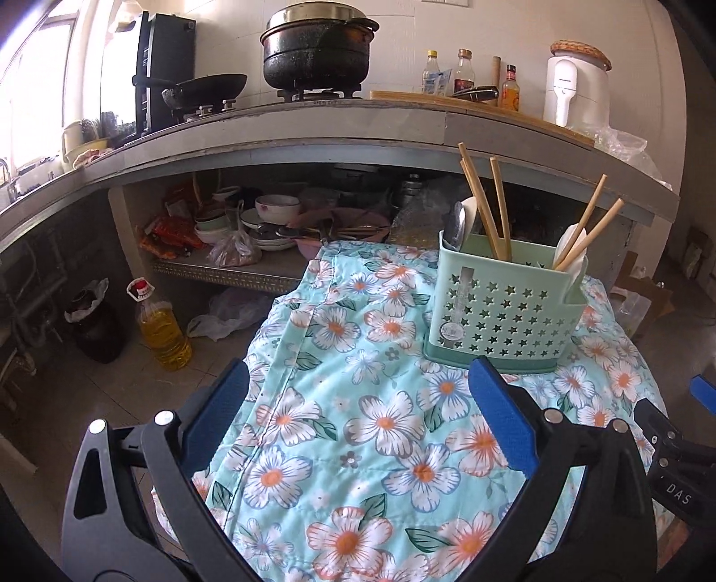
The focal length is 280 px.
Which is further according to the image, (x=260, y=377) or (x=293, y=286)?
(x=293, y=286)

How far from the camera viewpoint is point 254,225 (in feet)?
2.405

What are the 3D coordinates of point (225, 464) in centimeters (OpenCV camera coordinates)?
(-12.3, 16.4, 19.0)

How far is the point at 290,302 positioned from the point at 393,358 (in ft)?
0.601

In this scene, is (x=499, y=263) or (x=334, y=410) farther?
(x=334, y=410)

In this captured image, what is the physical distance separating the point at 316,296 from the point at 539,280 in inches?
12.04

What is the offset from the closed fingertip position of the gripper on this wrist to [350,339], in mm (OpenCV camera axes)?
(-11, 32, 202)

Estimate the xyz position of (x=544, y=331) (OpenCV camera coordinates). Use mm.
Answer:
(202, 51, 249)

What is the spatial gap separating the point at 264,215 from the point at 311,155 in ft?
1.132

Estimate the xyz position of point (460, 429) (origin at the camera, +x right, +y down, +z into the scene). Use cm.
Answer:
(9.8, 14.1, 22.8)

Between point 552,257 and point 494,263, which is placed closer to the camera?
point 494,263

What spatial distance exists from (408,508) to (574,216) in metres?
0.678

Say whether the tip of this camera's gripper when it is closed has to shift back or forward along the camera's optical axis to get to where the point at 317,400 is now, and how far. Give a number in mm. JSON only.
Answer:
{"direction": "forward", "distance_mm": 125}

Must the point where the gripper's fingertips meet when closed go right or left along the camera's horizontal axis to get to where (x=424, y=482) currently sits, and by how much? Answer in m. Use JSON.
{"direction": "right", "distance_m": 0.056}

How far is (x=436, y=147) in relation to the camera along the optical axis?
1.257ft

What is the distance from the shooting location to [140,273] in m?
0.777

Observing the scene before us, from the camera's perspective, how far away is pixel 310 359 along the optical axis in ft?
0.999

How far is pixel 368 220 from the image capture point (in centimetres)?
80.5

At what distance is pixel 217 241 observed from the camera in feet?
2.596

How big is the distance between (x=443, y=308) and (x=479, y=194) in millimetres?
120

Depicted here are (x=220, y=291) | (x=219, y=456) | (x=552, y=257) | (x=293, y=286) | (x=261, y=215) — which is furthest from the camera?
(x=220, y=291)

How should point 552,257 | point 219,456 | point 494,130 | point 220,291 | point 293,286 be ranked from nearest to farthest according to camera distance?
point 219,456 < point 552,257 < point 494,130 < point 293,286 < point 220,291

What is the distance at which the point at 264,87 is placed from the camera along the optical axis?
2.781 feet

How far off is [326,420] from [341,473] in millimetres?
57

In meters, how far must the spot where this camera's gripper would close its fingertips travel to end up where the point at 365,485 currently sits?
0.146

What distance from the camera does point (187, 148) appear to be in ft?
1.473

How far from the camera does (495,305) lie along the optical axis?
0.813 feet
